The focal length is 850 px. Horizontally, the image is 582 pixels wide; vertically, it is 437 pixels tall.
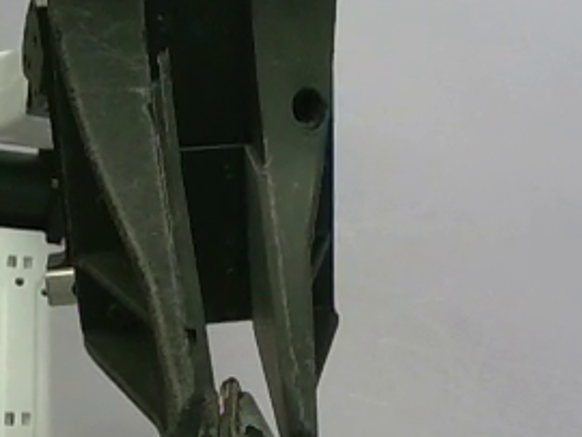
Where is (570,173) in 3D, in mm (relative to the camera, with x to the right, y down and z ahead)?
(250, -39, 788)

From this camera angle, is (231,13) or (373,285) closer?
(231,13)

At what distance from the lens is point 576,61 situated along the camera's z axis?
30.05 inches

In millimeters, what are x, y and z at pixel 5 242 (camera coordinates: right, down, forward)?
(-188, 15, 543)

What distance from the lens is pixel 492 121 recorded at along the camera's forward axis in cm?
77.2

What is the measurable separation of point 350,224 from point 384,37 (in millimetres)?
167

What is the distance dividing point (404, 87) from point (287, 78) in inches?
22.87

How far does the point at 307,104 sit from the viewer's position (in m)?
0.20

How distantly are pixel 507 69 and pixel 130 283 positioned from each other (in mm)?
621

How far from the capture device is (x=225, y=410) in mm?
131

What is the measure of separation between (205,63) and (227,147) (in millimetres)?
21

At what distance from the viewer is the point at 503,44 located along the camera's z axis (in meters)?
0.76

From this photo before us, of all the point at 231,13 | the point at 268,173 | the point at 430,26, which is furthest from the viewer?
the point at 430,26

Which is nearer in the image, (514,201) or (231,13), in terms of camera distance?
(231,13)

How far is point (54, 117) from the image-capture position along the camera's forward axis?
0.683 ft

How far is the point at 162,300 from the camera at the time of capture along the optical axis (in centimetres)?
16.8

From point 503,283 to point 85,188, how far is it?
2.155ft

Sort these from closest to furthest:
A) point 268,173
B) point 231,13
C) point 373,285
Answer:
point 268,173 → point 231,13 → point 373,285

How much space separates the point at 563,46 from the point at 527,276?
0.21 metres

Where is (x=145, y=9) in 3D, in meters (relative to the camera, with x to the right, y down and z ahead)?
(-0.033, -0.046, 0.192)

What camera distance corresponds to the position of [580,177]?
2.591ft

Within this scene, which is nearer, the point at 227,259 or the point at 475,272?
the point at 227,259

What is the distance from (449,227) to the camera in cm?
79.3
